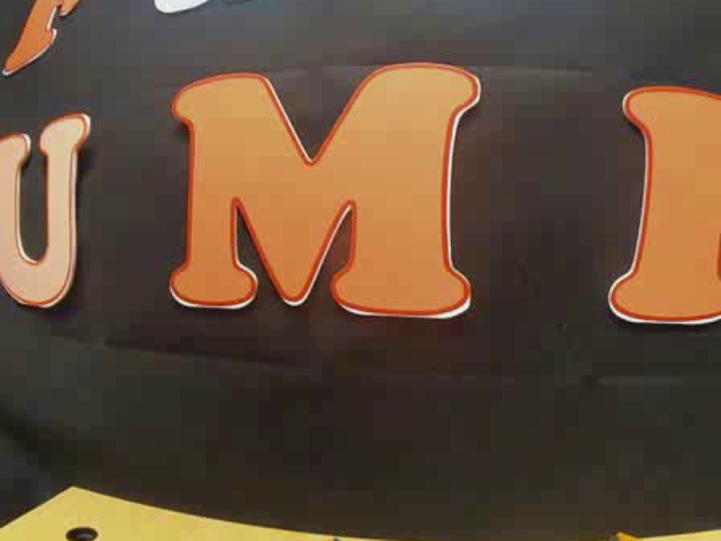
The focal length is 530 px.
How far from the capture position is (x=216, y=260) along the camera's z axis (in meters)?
0.604

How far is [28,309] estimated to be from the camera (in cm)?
69.8

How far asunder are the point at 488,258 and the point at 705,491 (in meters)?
0.498

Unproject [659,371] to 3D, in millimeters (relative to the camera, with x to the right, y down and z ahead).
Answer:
(346, 129, 527)

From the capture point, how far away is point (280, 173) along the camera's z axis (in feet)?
1.849

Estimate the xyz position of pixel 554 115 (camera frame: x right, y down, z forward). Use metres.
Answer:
(0.191, -0.187, 0.492)

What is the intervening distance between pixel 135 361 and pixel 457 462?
462 mm

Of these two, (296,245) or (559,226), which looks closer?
(559,226)

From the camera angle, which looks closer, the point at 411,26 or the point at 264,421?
the point at 411,26

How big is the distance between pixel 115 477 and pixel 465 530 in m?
0.579

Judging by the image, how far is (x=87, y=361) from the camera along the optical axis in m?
0.691

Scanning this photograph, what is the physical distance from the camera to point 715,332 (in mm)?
501

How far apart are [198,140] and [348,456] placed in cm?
47.9

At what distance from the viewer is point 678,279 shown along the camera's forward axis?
496 millimetres

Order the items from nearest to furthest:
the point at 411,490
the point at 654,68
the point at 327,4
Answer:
the point at 654,68
the point at 327,4
the point at 411,490

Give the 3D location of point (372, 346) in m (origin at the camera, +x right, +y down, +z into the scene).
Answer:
(0.013, 0.098, 0.589)

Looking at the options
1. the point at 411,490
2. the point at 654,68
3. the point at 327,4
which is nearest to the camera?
the point at 654,68

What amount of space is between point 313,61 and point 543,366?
0.468 meters

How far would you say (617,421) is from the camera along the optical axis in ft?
1.813

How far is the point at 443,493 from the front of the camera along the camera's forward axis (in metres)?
0.627

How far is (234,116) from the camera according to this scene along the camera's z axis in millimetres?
566

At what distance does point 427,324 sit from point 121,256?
40.9 cm

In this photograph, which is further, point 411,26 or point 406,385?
point 406,385
